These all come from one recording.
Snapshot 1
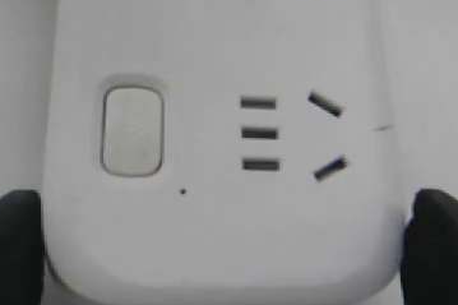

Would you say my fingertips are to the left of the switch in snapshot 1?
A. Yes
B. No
B.
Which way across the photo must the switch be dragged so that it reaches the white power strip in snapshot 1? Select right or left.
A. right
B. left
A.
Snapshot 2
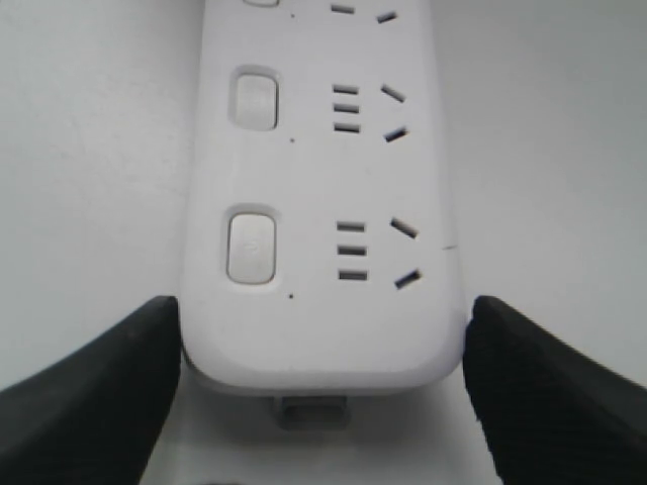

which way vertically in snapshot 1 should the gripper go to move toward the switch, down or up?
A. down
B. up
B.
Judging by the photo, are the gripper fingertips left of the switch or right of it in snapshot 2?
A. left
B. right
B.
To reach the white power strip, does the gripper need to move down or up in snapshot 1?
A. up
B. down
A.
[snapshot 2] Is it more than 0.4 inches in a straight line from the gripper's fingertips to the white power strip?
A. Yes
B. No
A.
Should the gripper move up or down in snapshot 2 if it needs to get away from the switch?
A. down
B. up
A.
